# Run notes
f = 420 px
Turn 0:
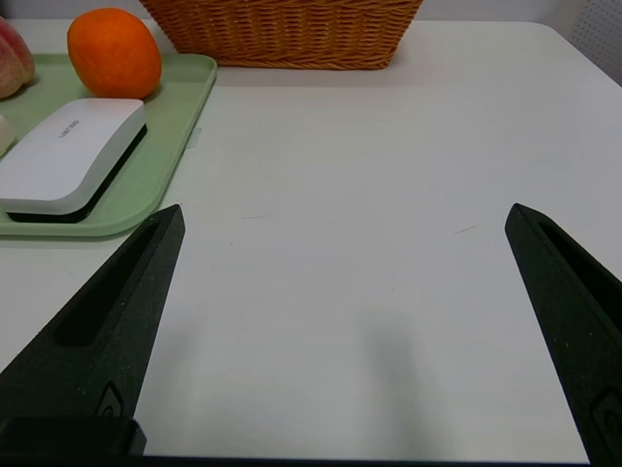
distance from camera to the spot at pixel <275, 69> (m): 0.446
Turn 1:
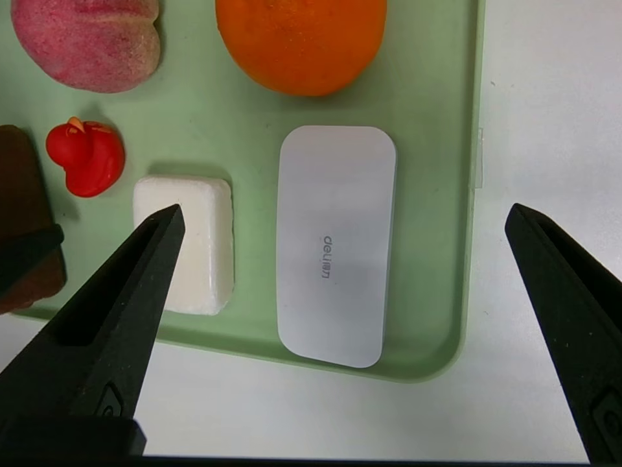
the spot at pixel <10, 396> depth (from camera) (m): 0.066
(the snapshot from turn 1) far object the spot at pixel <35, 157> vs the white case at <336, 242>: spot at pixel <35, 157>
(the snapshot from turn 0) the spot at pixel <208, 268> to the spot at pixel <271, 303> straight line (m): 0.044
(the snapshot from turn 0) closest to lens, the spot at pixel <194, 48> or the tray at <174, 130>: tray at <174, 130>
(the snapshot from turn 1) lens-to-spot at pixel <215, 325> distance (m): 0.289
